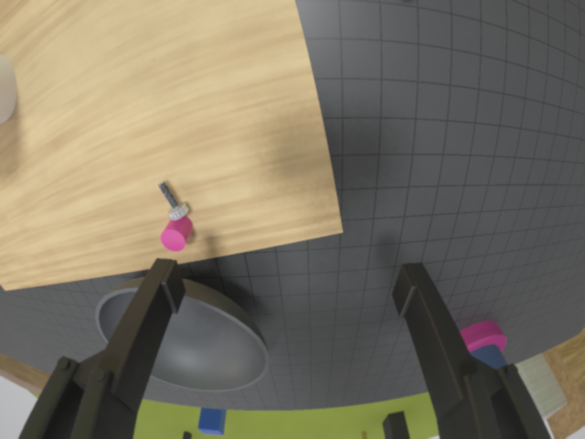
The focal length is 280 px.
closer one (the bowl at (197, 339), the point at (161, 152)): point at (161, 152)
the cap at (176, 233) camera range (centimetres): 14.7
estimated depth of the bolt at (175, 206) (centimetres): 14.9
